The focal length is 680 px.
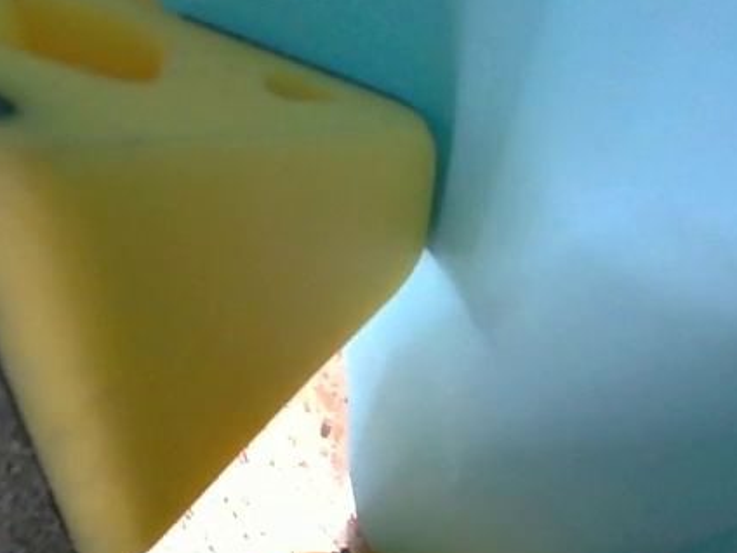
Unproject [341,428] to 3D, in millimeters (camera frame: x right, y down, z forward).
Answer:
(-3, 19, 84)

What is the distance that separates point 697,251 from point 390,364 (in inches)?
1.37

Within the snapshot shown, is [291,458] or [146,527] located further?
[291,458]

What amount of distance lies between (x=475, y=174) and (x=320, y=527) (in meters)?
0.06

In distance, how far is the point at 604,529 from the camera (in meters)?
0.06

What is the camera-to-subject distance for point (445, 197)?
0.06 meters

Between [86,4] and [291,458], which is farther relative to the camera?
[291,458]

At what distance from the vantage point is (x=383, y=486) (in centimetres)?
8.2

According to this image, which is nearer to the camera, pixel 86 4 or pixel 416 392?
pixel 86 4

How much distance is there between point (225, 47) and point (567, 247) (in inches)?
1.21

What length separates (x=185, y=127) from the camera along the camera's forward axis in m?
0.04

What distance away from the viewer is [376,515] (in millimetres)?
84

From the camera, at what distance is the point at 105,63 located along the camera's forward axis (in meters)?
0.04

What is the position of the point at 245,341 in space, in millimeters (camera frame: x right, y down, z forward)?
(-8, 4, 46)

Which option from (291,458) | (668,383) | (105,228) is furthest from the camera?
(291,458)

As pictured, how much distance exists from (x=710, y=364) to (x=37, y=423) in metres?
0.05

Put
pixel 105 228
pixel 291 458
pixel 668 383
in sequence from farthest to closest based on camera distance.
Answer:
1. pixel 291 458
2. pixel 668 383
3. pixel 105 228

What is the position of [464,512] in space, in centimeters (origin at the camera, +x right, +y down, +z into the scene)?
(1.1, 2.6, 7.3)

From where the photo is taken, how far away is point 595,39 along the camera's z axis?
0.05 m

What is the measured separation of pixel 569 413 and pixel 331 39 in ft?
0.12

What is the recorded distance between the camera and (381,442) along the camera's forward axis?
0.08 m

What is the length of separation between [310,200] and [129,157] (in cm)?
1.6

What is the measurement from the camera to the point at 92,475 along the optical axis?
0.131ft
